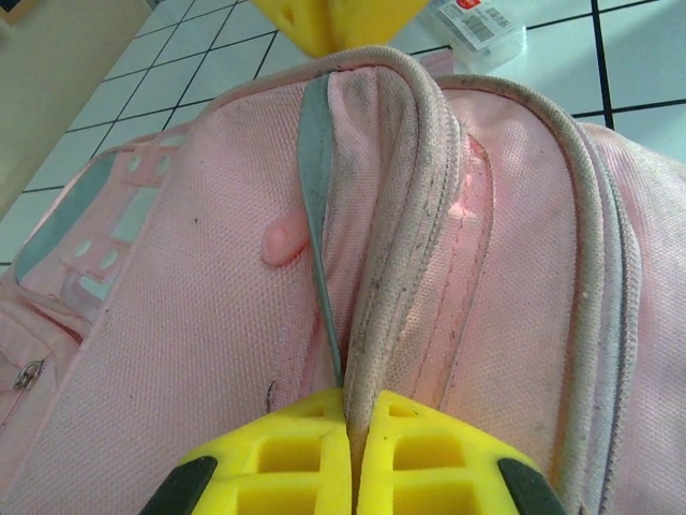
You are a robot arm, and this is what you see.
shallower of the spot at [230, 495] and the spot at [420, 282]	spot at [230, 495]
the spot at [617, 364] z distance from camera (cm)	9
deeper object, the spot at [91, 115] vs the spot at [608, 392]	spot at [91, 115]
depth at the spot at [466, 397] (cm)	9
the spot at [626, 256] camera depth (cm)	9
est. distance the spot at [91, 115] to the spot at [230, 495] (cm)	62
